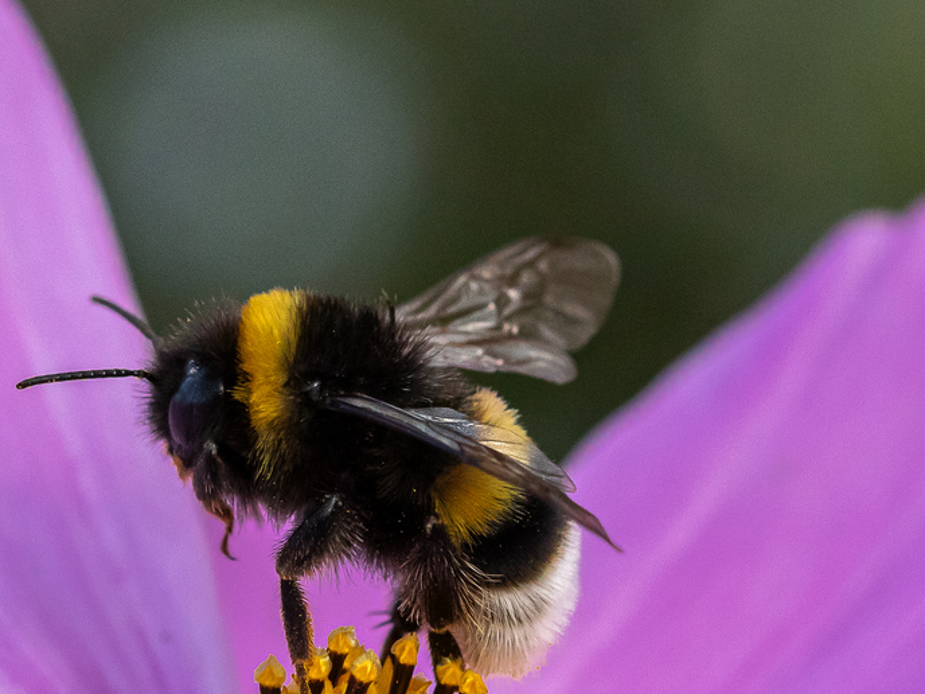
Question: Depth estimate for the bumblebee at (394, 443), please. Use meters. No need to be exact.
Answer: 0.10

